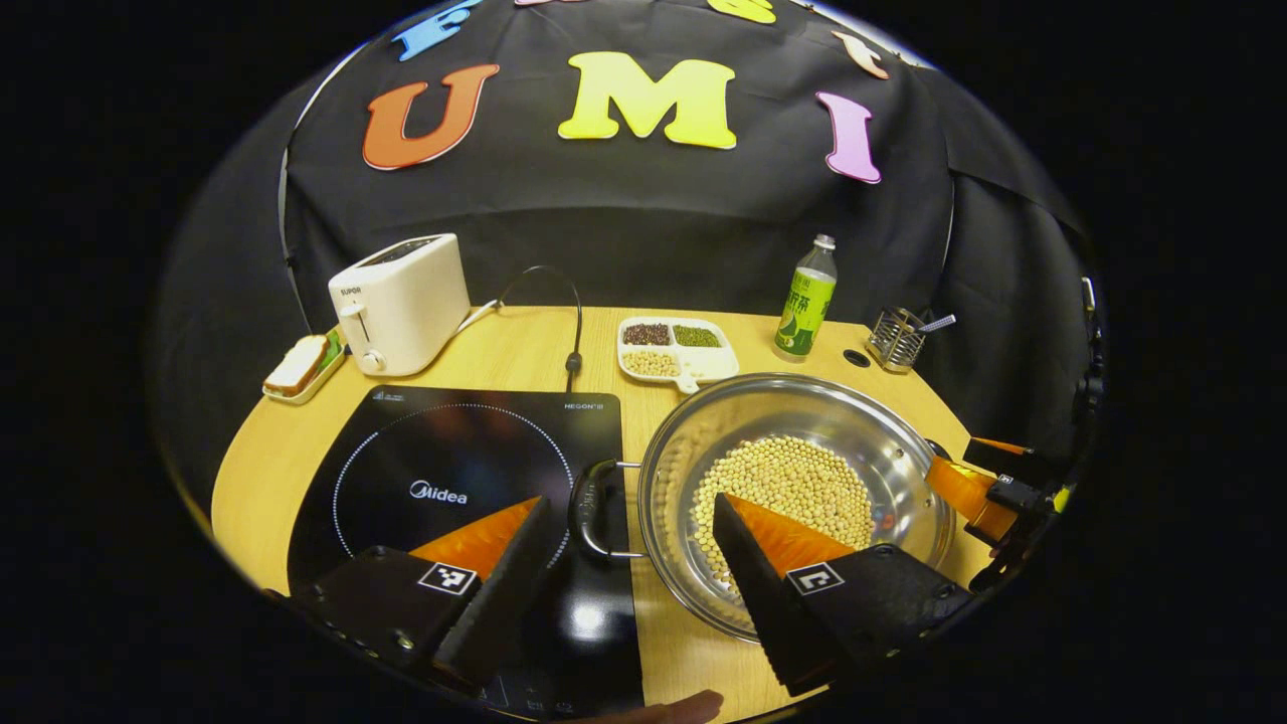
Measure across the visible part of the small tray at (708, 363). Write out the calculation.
Actual size ≈ 15.3 cm
Opposite edges: (617, 355), (735, 355)
Apparent size = 735 − 617 = 118 px
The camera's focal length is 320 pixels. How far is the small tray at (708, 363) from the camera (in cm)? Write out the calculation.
Distance = focal length × actual size ÷ apparent size = 320 × 15.3 ÷ 118 = 41.5 cm
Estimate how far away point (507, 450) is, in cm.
21.8
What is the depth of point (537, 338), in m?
0.438
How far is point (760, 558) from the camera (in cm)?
8.7
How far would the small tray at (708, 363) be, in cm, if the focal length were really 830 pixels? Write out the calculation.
Distance = focal length × actual size ÷ apparent size = 830 × 15.3 ÷ 118 = 107.6 cm
